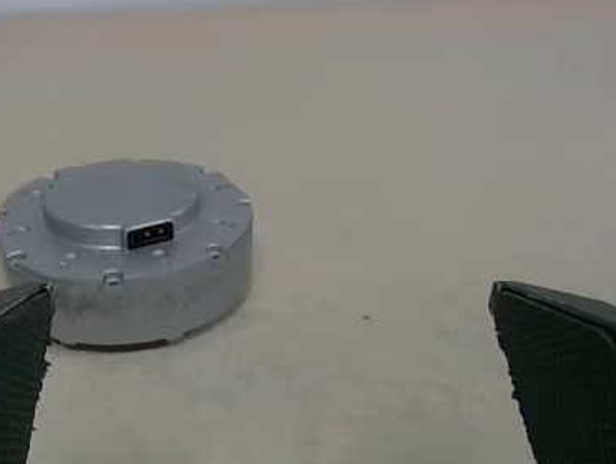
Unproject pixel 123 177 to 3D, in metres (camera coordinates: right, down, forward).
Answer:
(-0.062, -0.019, 0.217)

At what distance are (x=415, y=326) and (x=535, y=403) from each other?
12.8cm

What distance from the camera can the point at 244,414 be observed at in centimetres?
18.1

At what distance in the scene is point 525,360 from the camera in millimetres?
97

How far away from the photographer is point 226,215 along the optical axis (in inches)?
8.32

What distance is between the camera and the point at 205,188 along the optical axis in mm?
223

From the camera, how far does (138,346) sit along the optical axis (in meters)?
0.20

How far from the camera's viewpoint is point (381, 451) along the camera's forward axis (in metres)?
0.17

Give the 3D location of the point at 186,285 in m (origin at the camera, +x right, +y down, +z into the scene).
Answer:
(-0.036, 0.016, 0.191)

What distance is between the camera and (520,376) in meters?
0.10

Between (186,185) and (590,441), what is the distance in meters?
0.16

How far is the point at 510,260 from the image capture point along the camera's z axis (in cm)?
25.6

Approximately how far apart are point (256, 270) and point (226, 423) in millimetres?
73

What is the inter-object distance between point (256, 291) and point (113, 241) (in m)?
0.06

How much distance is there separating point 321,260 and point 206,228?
0.198 feet

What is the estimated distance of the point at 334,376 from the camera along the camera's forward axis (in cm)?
20.0

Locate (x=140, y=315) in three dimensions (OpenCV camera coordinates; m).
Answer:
(-0.049, 0.025, 0.189)
